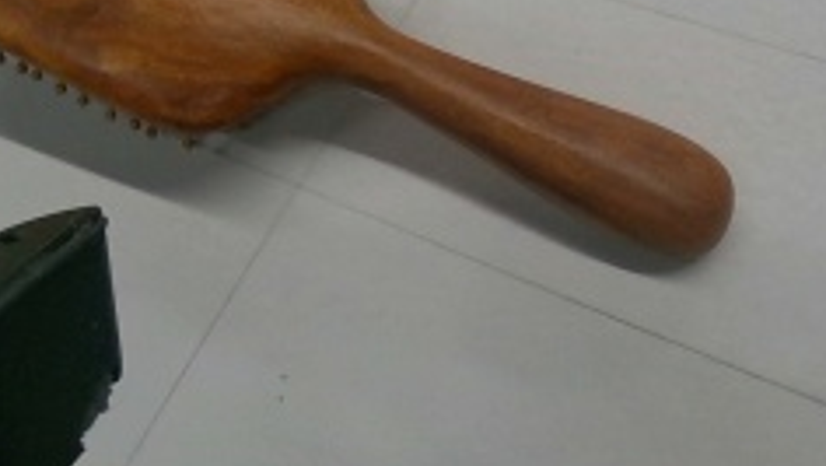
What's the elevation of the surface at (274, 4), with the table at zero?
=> 3.8 cm
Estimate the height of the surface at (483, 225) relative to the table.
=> 0.0 cm
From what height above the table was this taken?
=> 18.0 cm
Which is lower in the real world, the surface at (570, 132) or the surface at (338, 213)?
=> the surface at (338, 213)
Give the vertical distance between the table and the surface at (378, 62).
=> 2.9 cm
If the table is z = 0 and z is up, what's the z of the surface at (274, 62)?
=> 3.3 cm
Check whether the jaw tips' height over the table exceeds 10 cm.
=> nope
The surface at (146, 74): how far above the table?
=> 3.6 cm
